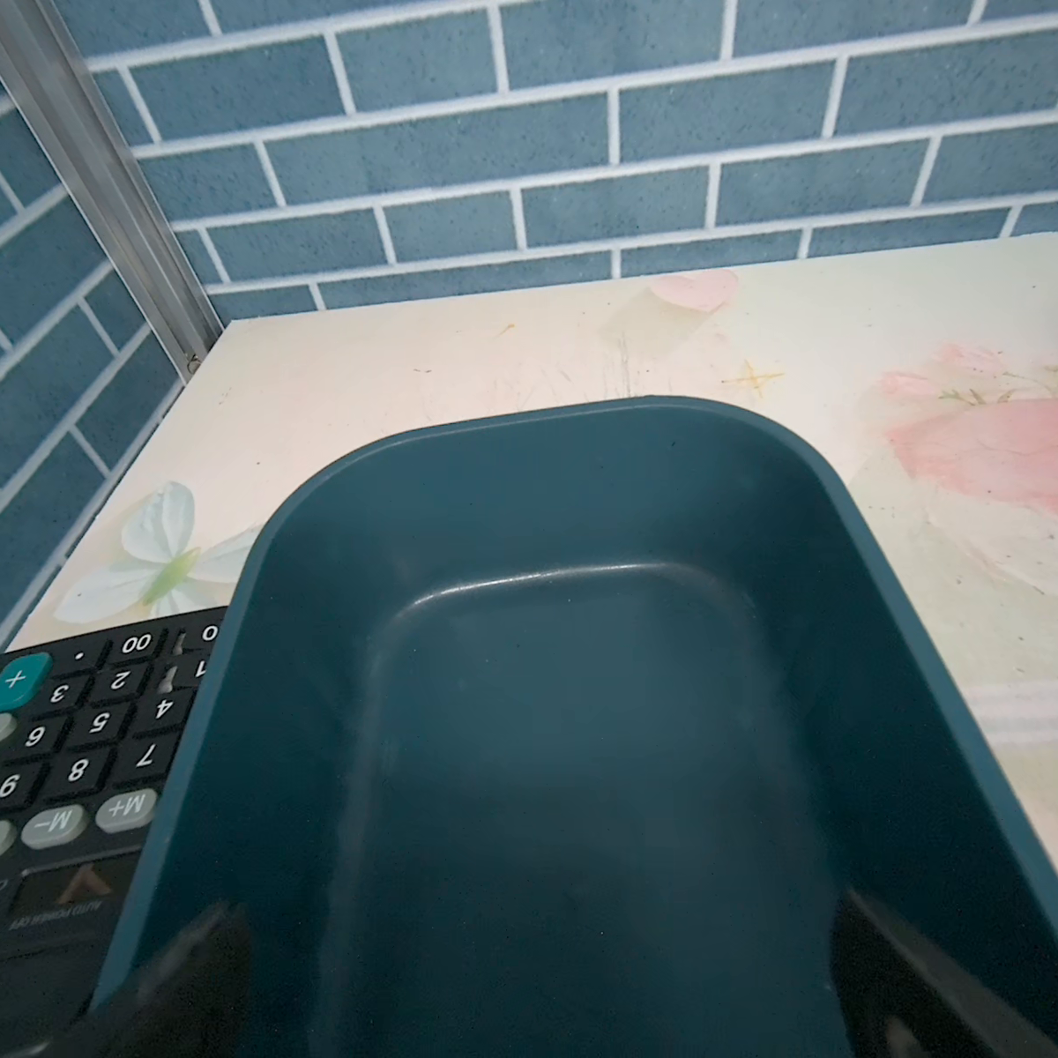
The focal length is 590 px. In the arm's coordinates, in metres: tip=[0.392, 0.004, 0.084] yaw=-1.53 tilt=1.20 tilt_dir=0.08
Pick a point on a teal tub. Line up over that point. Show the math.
Teal tub: at (540, 438)
Spot straight below the gripper: (570, 984)
Error right in the image: about -0.002 m
Error up in the image: about 0.135 m
Image right, in the arm's axes = (cos(yaw), sin(yaw)) = (cos(-1.53), sin(-1.53)) = (0.041, -0.999)
Image up, in the arm's axes = (-sin(yaw), cos(yaw)) = (0.999, 0.041)
Move = error right * image right + error up * image up = -0.002 * (0.041, -0.999) + 0.135 * (0.999, 0.041) = (0.135, 0.008) m
New position = tip + move = (0.392, 0.004) + (0.135, 0.008) = (0.527, 0.012) m
Distance to move = sqrt(0.135^2 + 0.008^2) = 0.135 m
Already lined up (within 0.02 m)? 0.135 >= 0.02, so no
